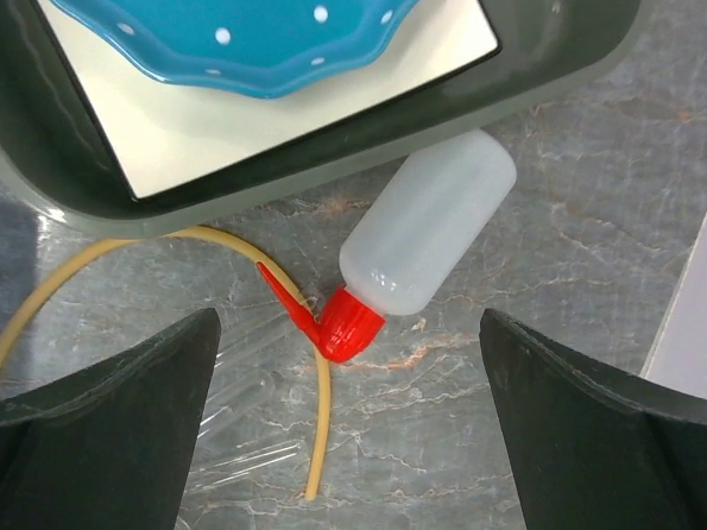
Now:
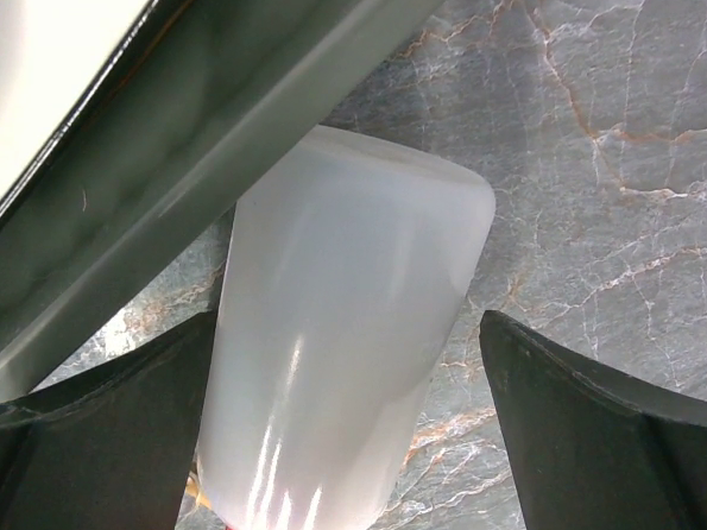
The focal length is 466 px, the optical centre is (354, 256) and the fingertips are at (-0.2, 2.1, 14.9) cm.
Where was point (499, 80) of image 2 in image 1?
[522, 163]
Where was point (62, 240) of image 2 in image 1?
[332, 148]
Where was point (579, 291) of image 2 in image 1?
[534, 280]
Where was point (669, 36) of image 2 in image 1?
[588, 174]
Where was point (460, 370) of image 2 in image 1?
[467, 302]
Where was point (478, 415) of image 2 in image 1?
[469, 338]
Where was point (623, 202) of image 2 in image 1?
[560, 240]
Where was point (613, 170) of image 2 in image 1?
[558, 223]
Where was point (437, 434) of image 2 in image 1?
[445, 342]
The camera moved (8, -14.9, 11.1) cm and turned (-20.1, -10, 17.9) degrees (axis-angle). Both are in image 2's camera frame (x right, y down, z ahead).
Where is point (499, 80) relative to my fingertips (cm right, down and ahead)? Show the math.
Same point in image 1: (522, 163)
Lens distortion: small
With the camera's turn undone = (522, 163) rotated by (20.1, 10, -17.9) degrees = (584, -124)
Shift in y = -124 - 80 = -204 px
Pixels from centre = -124 - 256 = -380 px
Depth = (focal length × move down - pixels from centre × move ahead) / shift = (466 × (-14.9) - (-380) × 11.1) / (-204) = (-6943.4 - (-4218)) / (-204) = -2725.4 / (-204) = 13.4 cm
Right of the camera = (x - centre x) × depth / focal length = (499 - 354) × 13.4 / 466 = 4.2 cm
Down from the camera = (y - centre y) × depth / focal length = (80 - 256) × 13.4 / 466 = -5.1 cm
Offset = (right, down, depth) - fingertips = (4.2, -5.1, 13.4) - (-0.2, 2.1, 14.9) = (4.4, -7.2, -1.5) cm
Between the fingers? no
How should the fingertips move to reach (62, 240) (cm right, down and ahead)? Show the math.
Same point in image 1: (332, 148)
Lens distortion: small
With the camera's turn undone = (332, 148) rotated by (20.1, 10, -17.9) degrees = (350, -45)
Shift in x = 350 - 62 = 288 px
Pixels from centre = 350 - 354 = -4 px
Depth = (focal length × move right - pixels from centre × move ahead) / shift = (466 × 8 - (-4) × 11.1) / 288 = (3728 - (-44.4)) / 288 = 3772.4 / 288 = 13.1 cm
Right of the camera = (x - centre x) × depth / focal length = (62 - 354) × 13.1 / 466 = -8.2 cm
Down from the camera = (y - centre y) × depth / focal length = (240 - 256) × 13.1 / 466 = -0.4 cm
Offset = (right, down, depth) - fingertips = (-8.2, -0.4, 13.1) - (-0.2, 2.1, 14.9) = (-8.0, -2.5, -1.8) cm
Between the fingers? no
